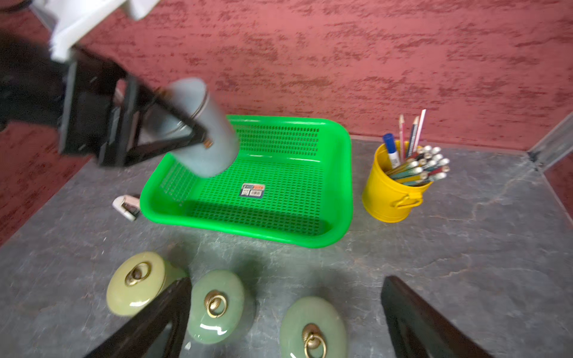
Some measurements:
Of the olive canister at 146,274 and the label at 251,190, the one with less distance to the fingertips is the olive canister.
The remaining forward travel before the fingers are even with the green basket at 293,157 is 16 in.
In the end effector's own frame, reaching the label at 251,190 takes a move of 3 in left, 6 in down and 13 in forward.
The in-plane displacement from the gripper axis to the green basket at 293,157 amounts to 1 in right and 4 in down.
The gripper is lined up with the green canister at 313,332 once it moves 1 in right and 6 in down.
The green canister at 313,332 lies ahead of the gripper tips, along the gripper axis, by 3 in.
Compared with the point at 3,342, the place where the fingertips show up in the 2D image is higher.
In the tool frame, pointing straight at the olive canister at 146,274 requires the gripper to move down.
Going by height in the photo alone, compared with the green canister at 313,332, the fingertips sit higher.
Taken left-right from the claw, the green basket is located 1 in right.
